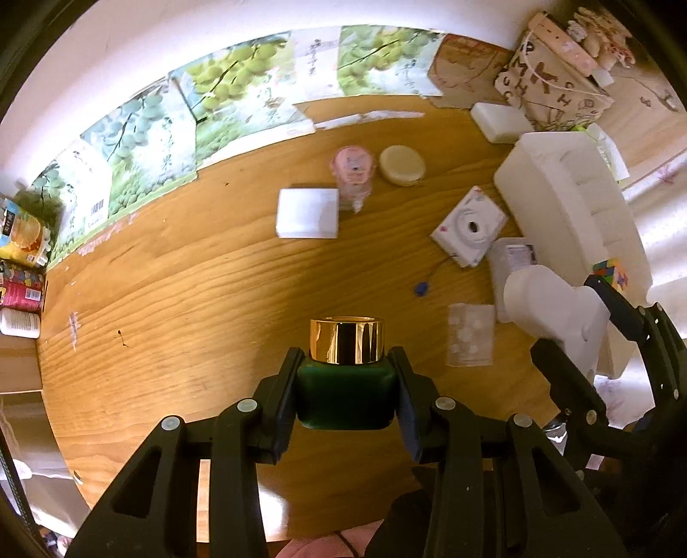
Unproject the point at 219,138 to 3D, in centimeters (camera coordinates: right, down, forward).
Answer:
(-15.8, -18.8, 27.0)

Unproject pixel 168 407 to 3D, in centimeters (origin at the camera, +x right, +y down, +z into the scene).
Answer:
(-18.6, 12.8, 21.3)

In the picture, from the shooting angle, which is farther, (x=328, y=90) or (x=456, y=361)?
(x=328, y=90)

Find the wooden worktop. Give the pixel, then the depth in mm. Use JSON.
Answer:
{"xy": [180, 275], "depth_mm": 239}

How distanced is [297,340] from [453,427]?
189mm

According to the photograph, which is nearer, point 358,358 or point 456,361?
point 358,358

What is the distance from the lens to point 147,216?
0.811 ft

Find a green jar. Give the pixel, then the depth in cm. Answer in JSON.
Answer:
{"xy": [346, 397], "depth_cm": 8.8}

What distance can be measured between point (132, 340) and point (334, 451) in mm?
248

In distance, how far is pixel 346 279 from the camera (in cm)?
25.1

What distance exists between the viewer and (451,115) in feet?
1.002

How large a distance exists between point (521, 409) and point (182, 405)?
381 millimetres

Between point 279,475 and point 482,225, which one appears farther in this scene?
point 482,225

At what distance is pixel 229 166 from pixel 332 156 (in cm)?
12.1

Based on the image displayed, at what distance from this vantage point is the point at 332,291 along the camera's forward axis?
0.813ft

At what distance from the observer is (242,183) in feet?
0.858

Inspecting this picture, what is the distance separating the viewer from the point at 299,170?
0.881 ft

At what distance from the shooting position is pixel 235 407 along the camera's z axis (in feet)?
0.244

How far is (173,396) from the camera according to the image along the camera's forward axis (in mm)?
216
